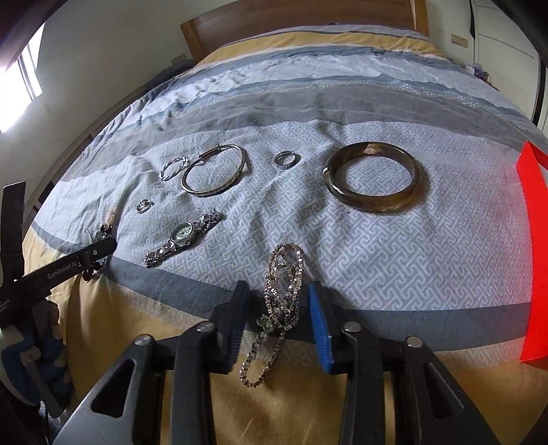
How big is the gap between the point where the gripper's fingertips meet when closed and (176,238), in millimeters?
91

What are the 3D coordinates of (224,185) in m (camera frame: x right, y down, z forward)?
(-0.047, -0.042, 0.176)

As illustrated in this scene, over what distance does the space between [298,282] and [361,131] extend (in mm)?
159

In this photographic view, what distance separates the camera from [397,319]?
8.8 cm

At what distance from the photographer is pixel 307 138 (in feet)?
0.621

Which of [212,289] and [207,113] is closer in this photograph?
[212,289]

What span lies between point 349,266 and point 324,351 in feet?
0.184

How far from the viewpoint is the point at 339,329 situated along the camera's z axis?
0.071m

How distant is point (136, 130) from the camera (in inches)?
16.89

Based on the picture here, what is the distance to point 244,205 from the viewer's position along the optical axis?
0.511ft

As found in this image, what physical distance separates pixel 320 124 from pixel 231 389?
23.3 cm

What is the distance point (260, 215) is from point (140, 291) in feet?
0.354

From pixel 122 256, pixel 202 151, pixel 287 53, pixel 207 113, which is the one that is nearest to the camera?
pixel 122 256

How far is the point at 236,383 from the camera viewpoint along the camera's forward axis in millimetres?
87

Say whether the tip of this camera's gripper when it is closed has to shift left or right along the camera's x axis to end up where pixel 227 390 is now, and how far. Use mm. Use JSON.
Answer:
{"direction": "left", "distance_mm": 28}

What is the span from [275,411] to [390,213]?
13.3 centimetres

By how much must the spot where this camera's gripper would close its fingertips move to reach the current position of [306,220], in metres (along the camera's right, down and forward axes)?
(0.017, -0.045, 0.007)

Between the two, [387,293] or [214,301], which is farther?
[214,301]

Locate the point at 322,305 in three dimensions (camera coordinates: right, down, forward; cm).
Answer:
(1.9, 3.2, 8.7)

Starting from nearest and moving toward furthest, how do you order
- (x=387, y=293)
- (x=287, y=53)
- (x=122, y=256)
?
1. (x=387, y=293)
2. (x=122, y=256)
3. (x=287, y=53)

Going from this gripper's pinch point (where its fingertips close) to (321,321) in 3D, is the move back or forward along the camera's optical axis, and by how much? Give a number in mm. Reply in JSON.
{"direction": "back", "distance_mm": 51}

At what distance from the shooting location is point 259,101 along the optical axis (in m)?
0.282

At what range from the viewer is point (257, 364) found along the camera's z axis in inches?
3.64

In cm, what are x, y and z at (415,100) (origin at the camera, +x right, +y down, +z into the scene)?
(19.7, -19.1, 21.1)

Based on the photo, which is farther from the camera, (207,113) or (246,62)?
(246,62)

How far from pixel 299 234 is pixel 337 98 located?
0.224 metres

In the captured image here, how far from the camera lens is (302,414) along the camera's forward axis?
2.88 inches
